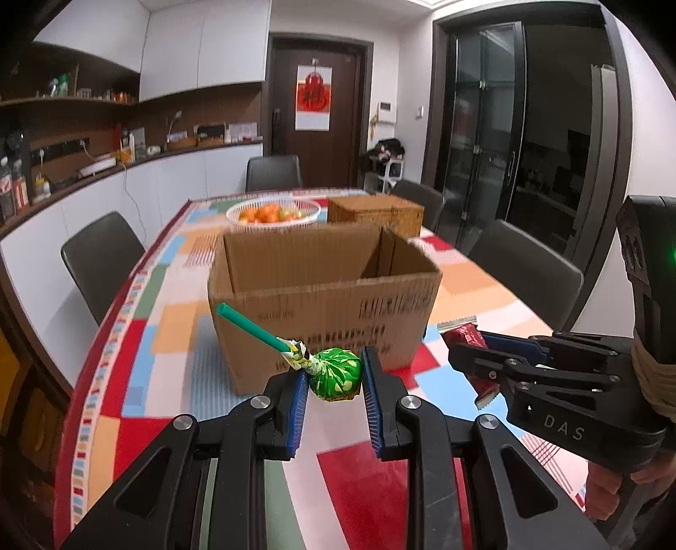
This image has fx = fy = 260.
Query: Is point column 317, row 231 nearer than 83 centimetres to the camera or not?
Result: yes
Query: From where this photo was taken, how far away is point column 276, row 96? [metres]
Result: 1.867 metres
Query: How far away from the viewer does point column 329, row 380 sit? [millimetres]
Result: 102 millimetres
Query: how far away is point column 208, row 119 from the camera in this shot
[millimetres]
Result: 1648 millimetres
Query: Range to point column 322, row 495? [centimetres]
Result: 19.2 centimetres
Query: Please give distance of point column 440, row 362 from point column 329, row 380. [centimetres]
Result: 29.7 centimetres
